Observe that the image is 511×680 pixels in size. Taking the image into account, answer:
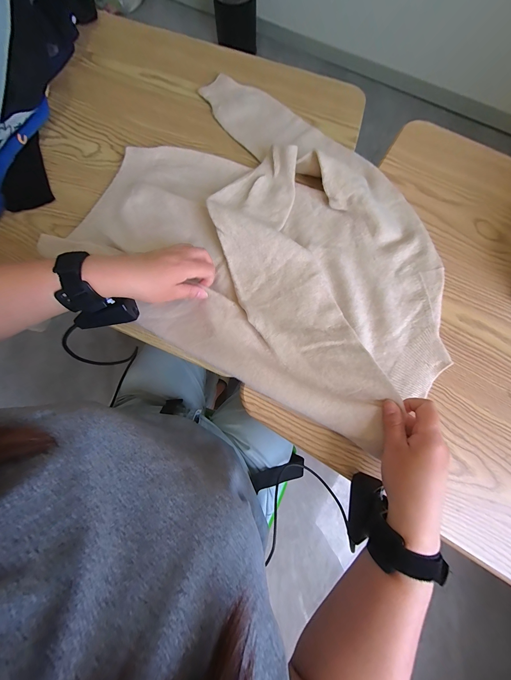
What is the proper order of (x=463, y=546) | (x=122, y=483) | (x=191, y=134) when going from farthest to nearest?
1. (x=191, y=134)
2. (x=463, y=546)
3. (x=122, y=483)

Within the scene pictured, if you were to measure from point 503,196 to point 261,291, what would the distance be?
1.419 ft

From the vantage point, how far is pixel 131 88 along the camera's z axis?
0.493 m

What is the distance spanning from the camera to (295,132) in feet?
1.512

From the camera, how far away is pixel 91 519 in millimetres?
165

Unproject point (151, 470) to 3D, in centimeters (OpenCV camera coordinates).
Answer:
(-8.8, 11.0, 21.9)

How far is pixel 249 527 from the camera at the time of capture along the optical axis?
0.724 feet

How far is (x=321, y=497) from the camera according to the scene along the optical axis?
989 mm

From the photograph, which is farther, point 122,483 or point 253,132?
point 253,132

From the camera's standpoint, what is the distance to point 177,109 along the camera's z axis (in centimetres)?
47.6

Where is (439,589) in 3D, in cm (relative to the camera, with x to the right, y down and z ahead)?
(68.9, 93.7, 97.6)

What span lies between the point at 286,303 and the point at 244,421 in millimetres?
289

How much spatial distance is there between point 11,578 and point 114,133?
2.008 ft

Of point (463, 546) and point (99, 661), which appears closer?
point (99, 661)

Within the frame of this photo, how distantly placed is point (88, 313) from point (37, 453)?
17.5cm

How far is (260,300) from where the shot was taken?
1.220 ft

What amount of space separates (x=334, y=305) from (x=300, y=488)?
0.926m

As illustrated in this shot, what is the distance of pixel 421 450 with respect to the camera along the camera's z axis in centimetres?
25.5

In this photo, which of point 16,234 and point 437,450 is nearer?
point 437,450

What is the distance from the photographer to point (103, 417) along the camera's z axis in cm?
23.6

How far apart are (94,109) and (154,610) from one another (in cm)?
71.9

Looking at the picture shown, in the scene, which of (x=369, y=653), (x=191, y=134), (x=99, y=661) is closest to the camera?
(x=99, y=661)

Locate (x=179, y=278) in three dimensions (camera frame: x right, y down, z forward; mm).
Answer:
(-93, -75, 318)
